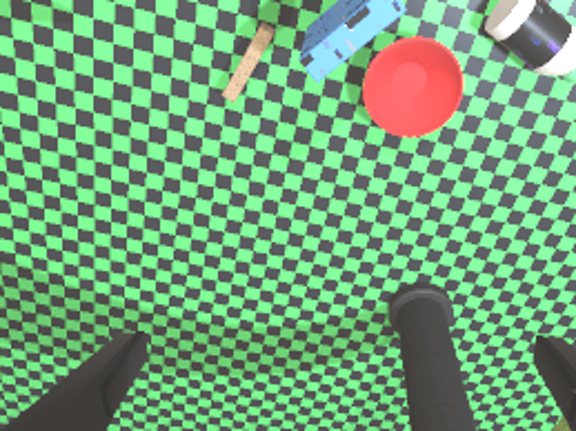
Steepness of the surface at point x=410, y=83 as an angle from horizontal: 2°
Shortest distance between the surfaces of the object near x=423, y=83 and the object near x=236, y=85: 9.8 centimeters
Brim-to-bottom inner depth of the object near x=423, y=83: 3.5 centimeters
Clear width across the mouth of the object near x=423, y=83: 9.7 centimeters
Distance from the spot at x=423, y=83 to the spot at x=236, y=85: 19.8 centimeters
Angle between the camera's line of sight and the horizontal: 60°
